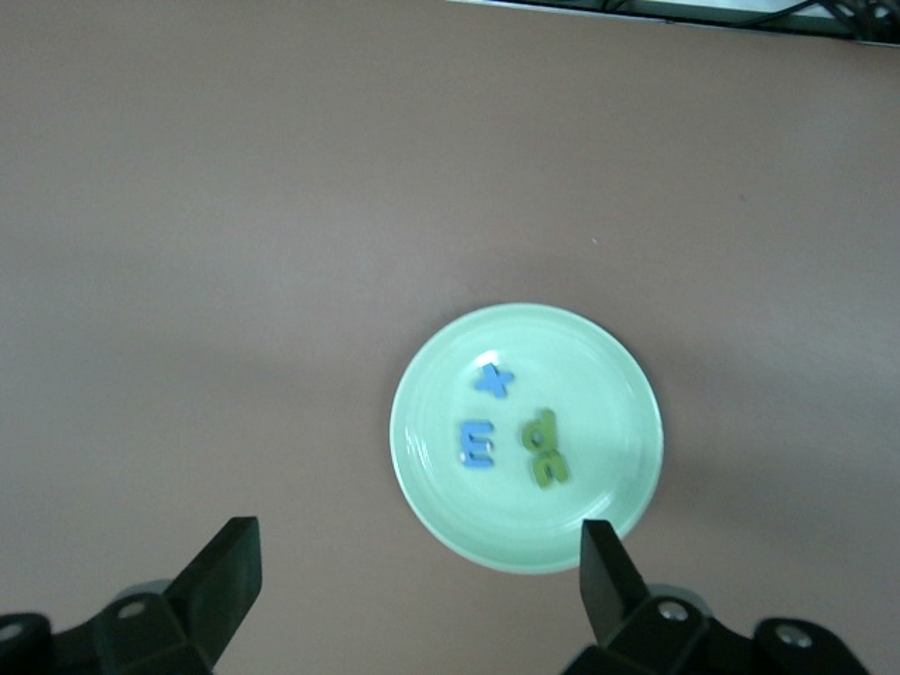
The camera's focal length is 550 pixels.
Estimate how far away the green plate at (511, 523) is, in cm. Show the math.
Real size ≈ 20.0 cm
Opposite edges: (412, 508), (637, 365)
Apparent size = √((637 - 412)² + (508 - 365)²) = 267 px
Depth = focal length × real size / apparent size = 550 × 20.0 / 267 = 41.2 cm
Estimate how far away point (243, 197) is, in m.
0.460
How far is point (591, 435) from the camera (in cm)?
41.8
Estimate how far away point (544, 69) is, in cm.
41.8
